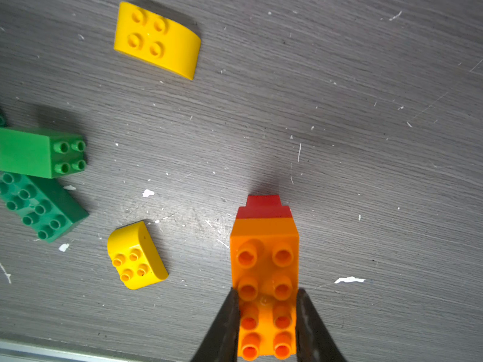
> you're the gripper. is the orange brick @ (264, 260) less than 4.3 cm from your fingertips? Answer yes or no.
Yes
